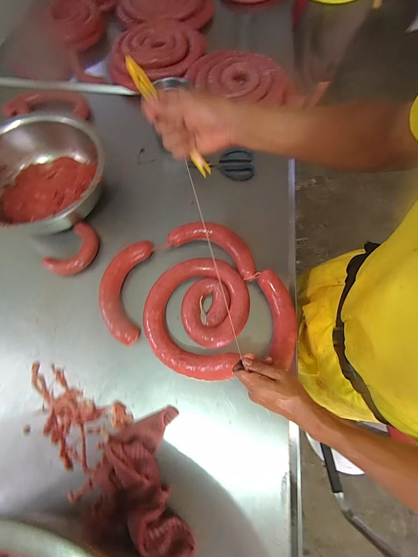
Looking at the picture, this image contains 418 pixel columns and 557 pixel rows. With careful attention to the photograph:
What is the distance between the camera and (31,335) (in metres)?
0.53

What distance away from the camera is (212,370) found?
1.486ft

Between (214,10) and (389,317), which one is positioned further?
(214,10)

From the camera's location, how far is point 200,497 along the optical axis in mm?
469

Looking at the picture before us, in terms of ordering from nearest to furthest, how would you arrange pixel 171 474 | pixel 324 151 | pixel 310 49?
1. pixel 324 151
2. pixel 171 474
3. pixel 310 49

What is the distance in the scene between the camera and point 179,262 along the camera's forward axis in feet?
1.97

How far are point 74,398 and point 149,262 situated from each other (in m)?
0.32

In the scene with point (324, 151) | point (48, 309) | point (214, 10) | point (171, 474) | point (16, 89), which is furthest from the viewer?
point (214, 10)

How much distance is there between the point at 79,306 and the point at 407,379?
23.34 inches

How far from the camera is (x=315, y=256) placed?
1.48 metres

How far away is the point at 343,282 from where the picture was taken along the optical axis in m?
0.46

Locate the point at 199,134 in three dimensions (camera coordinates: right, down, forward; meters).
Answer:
(-0.015, -0.209, 0.348)

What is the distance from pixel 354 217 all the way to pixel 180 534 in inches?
69.07

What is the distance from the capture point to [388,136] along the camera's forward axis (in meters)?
0.32

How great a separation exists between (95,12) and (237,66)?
26.01 inches

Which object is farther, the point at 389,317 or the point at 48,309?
the point at 48,309

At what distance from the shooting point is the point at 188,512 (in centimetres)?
45.1

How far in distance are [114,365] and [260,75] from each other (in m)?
0.90

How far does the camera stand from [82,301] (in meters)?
0.57

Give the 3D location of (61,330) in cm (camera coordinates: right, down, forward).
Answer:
(-33.3, 11.6, 54.6)

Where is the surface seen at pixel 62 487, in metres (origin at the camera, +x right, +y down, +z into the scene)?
(-0.270, 0.383, 0.455)

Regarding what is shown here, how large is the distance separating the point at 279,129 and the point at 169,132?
156mm

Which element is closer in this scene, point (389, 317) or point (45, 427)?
point (389, 317)
